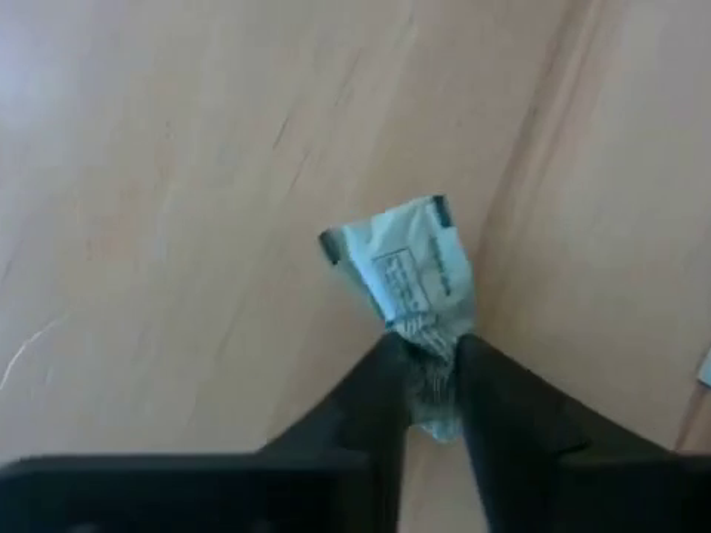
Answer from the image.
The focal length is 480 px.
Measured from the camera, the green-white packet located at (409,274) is 9.5 cm away.
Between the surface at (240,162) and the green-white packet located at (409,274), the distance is 4.9 cm.
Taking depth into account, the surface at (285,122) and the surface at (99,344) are 6.8 cm apart.
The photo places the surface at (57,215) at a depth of 11.9 cm.
